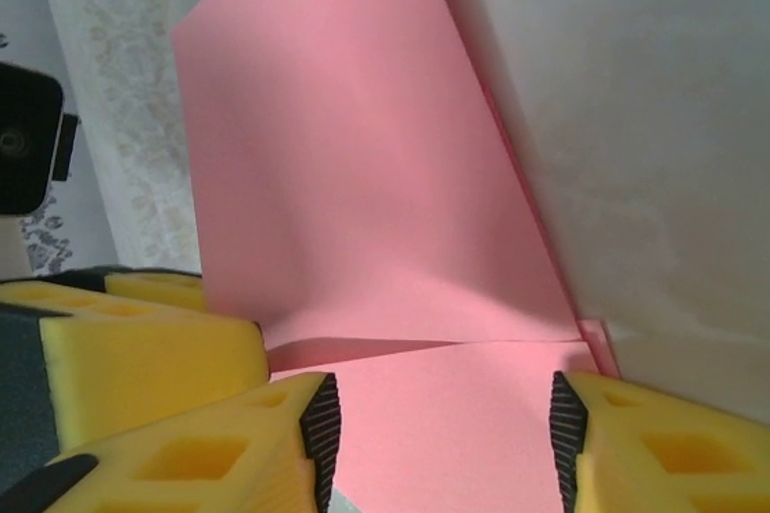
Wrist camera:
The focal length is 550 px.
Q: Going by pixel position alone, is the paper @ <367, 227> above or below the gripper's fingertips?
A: The paper @ <367, 227> appears above the gripper's fingertips in the camera image.
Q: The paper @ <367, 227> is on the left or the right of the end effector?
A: Going by the photo, left.
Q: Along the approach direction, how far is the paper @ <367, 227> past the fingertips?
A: The paper @ <367, 227> is 4.1 centimetres ahead.
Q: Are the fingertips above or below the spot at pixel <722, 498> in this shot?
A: In the shot, the fingertips are above the spot at pixel <722, 498>.
